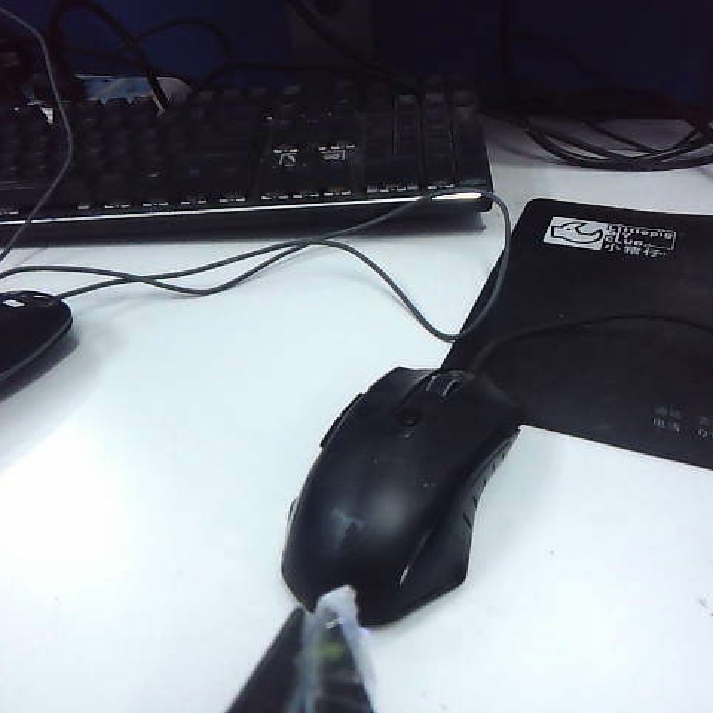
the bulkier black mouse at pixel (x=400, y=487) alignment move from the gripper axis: 15 millimeters right, 73 millimeters down.
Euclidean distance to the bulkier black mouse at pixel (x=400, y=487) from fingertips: 129 millimeters.
